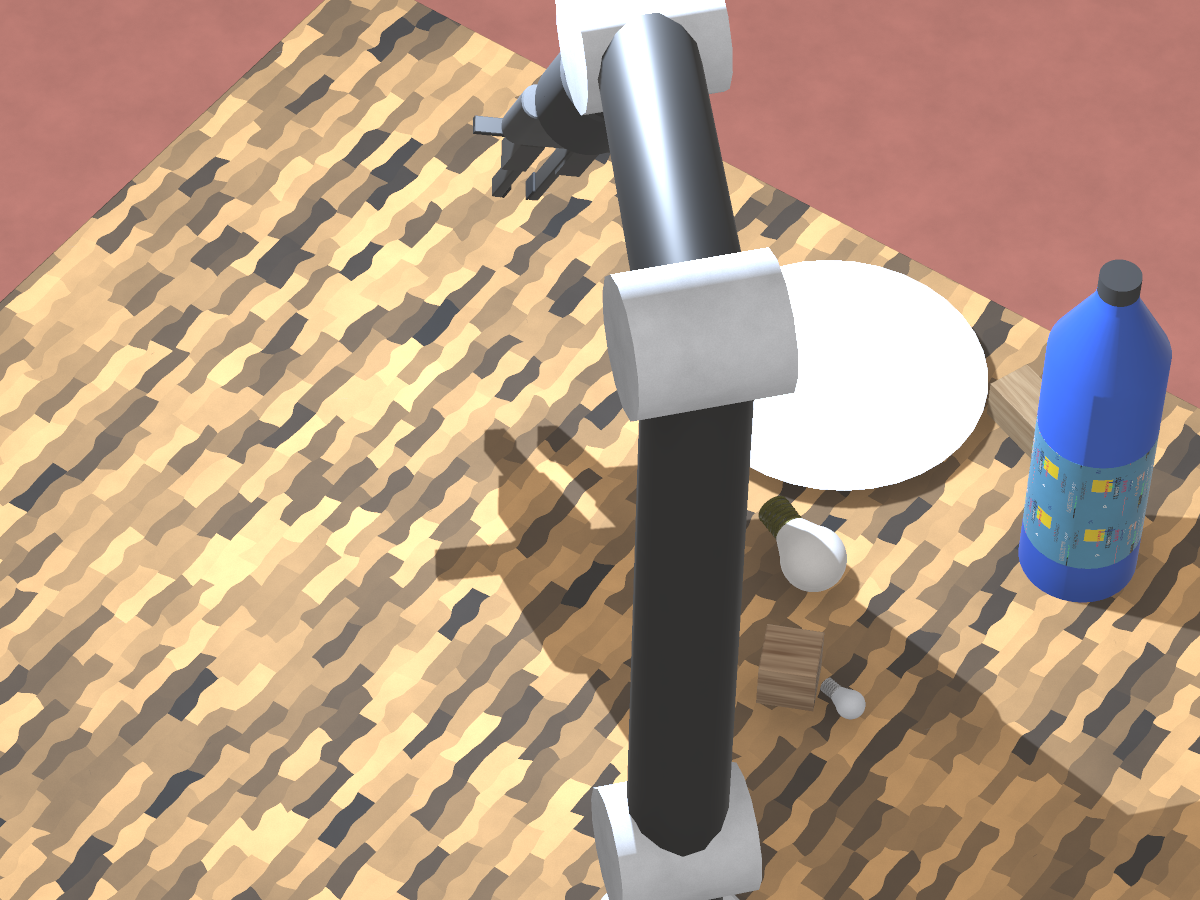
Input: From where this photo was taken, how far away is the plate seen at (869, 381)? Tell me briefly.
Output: 11.5 feet.
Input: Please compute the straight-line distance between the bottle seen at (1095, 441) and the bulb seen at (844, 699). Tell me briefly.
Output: 0.9 feet or so.
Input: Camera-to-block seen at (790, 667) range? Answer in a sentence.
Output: The block seen at (790, 667) sits about 10.8 feet away.
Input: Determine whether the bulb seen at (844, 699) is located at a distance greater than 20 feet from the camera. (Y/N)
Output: N
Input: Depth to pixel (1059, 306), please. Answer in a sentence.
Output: Pixel (1059, 306) sits about 15.8 feet away.
